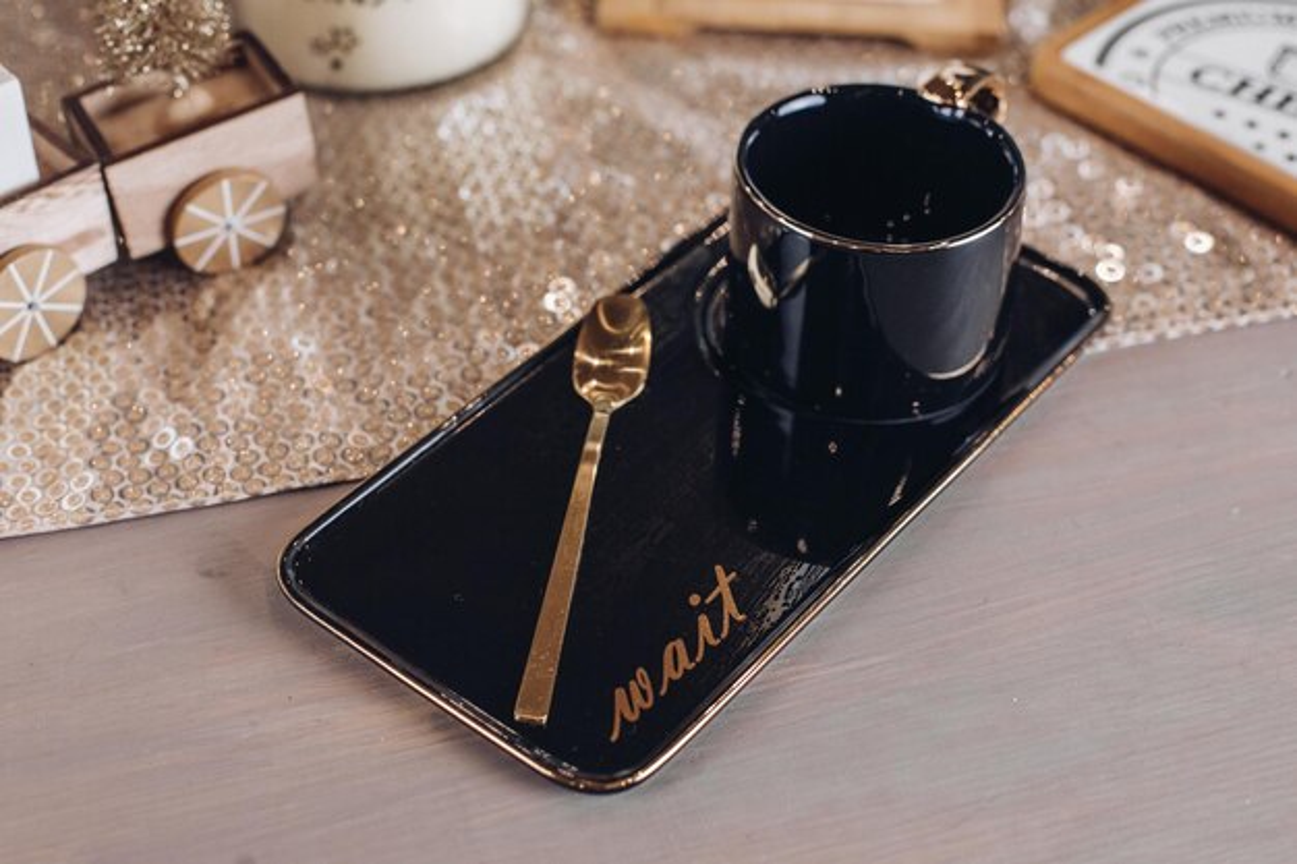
The distance from the camera to the spoon bowl is 628 millimetres.
The distance from the camera to the black ceramic tray comes out to 581 millimetres.
The distance from the camera to the spoon handle at pixel (560, 587) is 565 millimetres.
The black coffee mug has a depth from the camera of 560 millimetres.
The distance between the lens and the point at (848, 193) is 630 millimetres.
Looking through the camera, the wooden box at pixel (193, 139) is about 640 millimetres away.
